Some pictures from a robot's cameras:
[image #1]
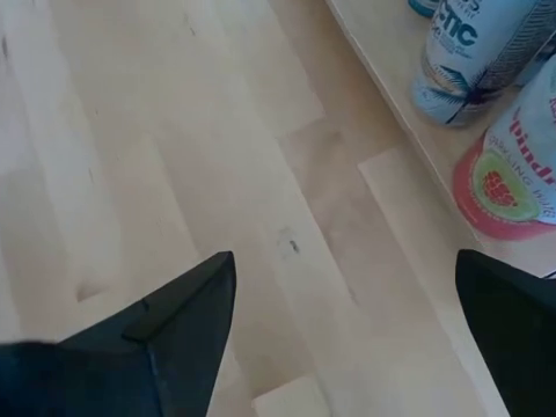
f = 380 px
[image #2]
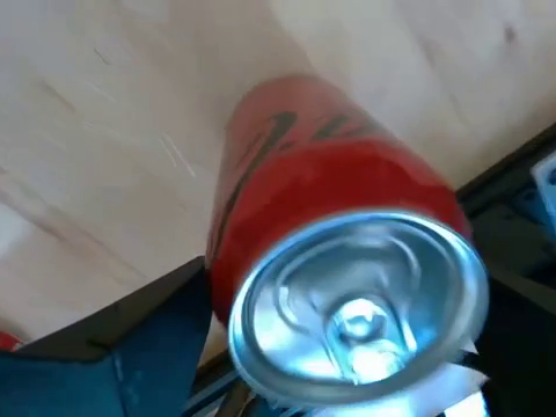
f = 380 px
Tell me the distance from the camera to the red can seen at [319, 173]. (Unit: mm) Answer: 74 millimeters
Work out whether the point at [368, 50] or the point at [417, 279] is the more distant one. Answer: the point at [368, 50]
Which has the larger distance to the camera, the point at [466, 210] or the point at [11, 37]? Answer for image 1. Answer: the point at [11, 37]
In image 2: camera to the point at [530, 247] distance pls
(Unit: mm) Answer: 152 millimeters
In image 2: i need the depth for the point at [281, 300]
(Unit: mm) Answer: 79 millimeters
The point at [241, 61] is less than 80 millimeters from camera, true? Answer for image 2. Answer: no
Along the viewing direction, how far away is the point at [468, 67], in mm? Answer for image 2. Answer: 175 millimeters
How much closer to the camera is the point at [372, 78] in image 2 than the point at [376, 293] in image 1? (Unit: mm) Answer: 91 millimeters
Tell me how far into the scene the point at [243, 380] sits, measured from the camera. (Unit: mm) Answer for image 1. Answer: 262 millimeters
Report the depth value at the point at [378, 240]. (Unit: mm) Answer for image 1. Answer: 275 millimeters
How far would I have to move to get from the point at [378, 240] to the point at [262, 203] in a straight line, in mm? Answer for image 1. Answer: 93 millimeters
